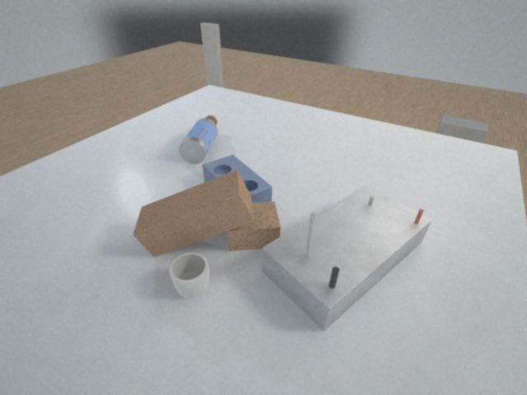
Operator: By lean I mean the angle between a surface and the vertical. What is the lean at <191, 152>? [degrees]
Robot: 0
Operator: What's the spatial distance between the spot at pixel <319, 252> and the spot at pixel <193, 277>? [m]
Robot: 0.16
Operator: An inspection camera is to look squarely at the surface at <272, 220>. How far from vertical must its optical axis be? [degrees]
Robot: 0
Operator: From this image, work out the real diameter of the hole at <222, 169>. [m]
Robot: 0.03
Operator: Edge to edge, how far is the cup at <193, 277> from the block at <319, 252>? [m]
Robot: 0.07
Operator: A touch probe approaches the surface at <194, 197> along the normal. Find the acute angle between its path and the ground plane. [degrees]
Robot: 69
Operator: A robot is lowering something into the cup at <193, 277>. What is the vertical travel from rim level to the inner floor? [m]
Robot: 0.03
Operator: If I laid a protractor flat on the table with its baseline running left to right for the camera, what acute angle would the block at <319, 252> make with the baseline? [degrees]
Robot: 40
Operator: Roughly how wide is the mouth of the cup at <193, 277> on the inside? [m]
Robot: 0.04
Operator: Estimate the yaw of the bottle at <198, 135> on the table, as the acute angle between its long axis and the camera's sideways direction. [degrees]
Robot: 83
